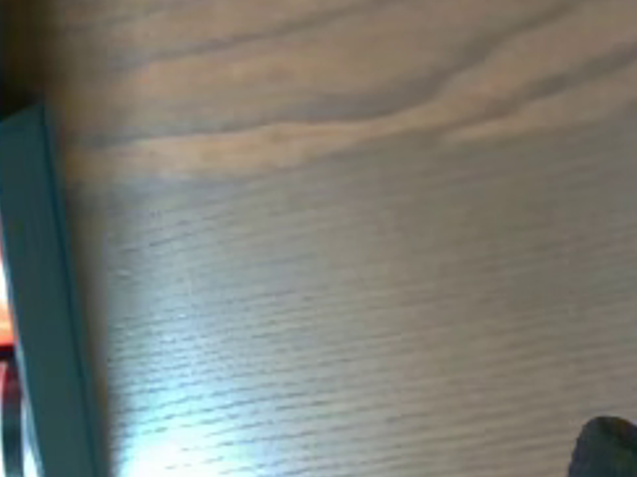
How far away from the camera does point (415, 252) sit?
326 mm

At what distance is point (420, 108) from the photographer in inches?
12.25

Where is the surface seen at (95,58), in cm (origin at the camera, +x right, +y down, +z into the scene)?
(-7.8, -6.3, 28.9)

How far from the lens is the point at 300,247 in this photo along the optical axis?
0.319 meters

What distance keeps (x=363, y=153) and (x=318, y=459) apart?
0.397 ft

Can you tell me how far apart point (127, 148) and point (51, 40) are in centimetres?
4.7

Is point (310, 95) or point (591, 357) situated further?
point (591, 357)

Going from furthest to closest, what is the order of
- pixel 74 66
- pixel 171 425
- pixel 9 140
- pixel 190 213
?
pixel 171 425, pixel 190 213, pixel 74 66, pixel 9 140

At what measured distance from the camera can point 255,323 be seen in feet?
1.064

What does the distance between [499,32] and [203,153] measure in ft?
0.363

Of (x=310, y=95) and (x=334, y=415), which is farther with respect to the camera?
(x=334, y=415)

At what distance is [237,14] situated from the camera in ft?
0.959

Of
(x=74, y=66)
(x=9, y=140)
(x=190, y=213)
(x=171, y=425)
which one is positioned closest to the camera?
(x=9, y=140)

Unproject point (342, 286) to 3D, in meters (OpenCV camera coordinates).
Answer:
(0.007, 0.018, 0.325)

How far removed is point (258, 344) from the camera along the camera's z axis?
1.072 feet

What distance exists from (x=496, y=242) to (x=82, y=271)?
0.152 meters

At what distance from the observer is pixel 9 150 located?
239 millimetres

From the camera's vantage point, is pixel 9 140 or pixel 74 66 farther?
pixel 74 66

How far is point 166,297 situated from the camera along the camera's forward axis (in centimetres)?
31.7

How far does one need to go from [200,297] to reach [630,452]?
0.778ft

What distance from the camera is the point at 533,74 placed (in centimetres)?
31.4

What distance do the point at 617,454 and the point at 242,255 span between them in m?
0.229

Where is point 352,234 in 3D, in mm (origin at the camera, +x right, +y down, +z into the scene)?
(11, -2, 320)
